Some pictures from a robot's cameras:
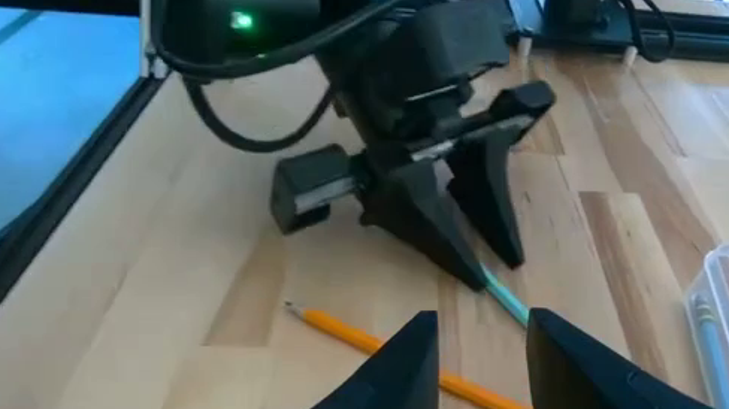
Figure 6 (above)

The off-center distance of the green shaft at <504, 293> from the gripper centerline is 29 millimeters right.
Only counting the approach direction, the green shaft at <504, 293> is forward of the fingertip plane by 146 millimeters.
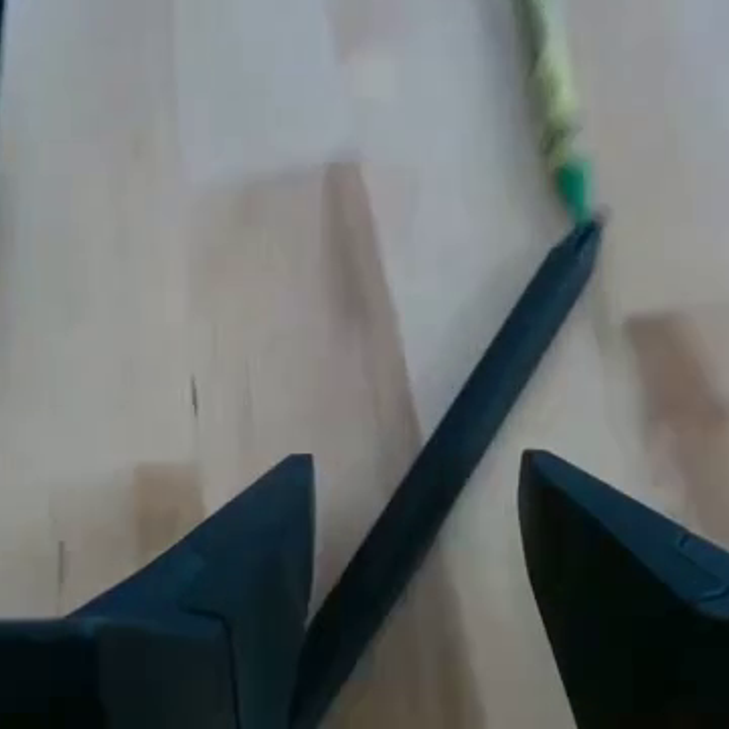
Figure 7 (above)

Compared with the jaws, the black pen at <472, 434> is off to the right.
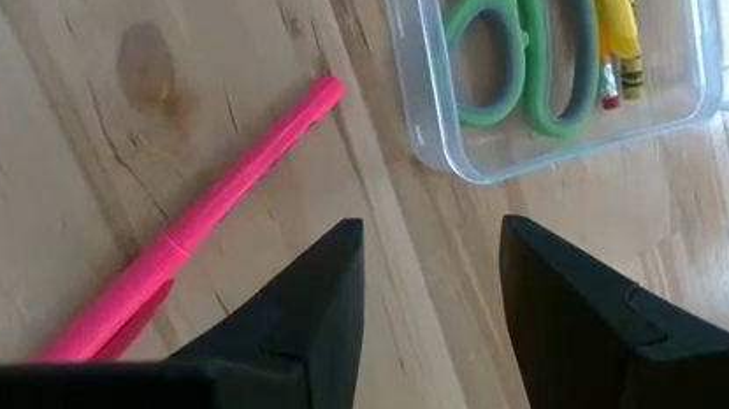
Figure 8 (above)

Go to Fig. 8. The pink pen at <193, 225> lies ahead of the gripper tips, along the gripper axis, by 66 millimeters.
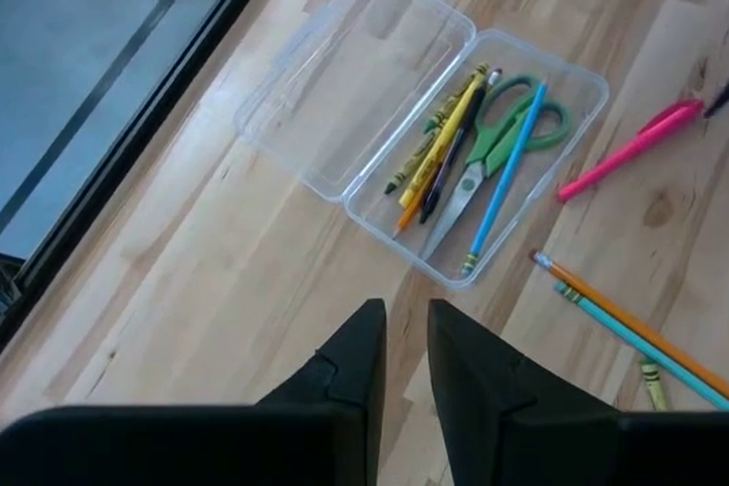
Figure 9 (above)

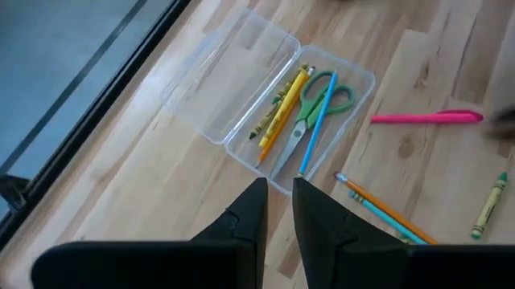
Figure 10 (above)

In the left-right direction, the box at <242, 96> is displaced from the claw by 39 millimeters left.
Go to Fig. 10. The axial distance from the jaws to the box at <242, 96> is 335 millimeters.
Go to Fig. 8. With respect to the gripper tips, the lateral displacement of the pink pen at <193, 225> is 67 millimeters left.
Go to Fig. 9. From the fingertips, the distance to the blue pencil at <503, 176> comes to 289 millimeters.
